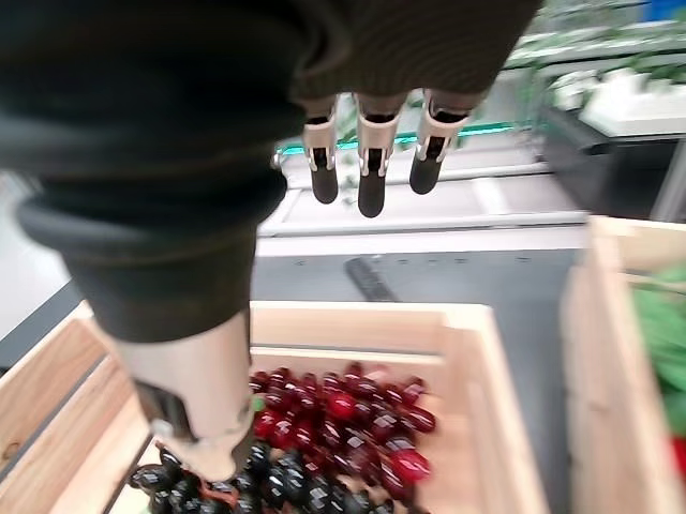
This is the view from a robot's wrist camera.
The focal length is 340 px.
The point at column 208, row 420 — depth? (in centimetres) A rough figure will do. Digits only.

7

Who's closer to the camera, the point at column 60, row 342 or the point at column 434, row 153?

point at column 434, row 153

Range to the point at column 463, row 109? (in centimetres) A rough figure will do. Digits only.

11

